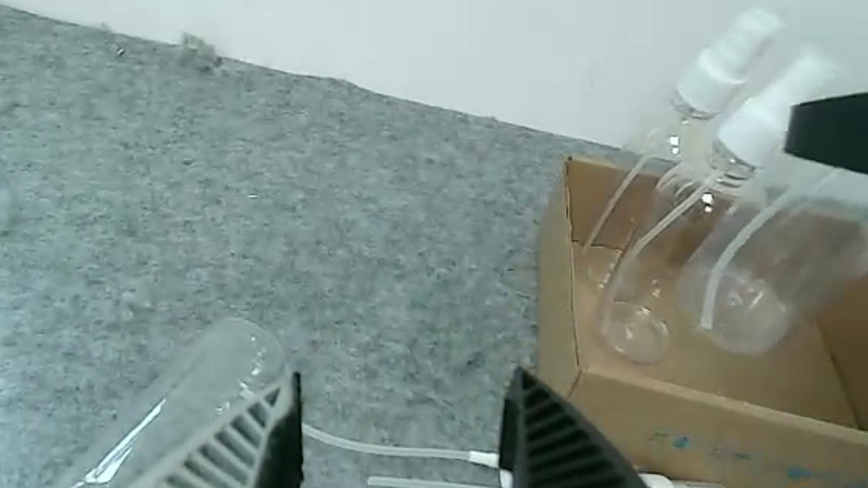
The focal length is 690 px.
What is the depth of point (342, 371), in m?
0.312
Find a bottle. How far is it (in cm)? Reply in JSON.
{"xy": [714, 77], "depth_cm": 28.9}
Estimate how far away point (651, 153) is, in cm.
32.5
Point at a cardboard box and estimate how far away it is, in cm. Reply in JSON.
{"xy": [770, 425], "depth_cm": 25.1}
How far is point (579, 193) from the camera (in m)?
0.378
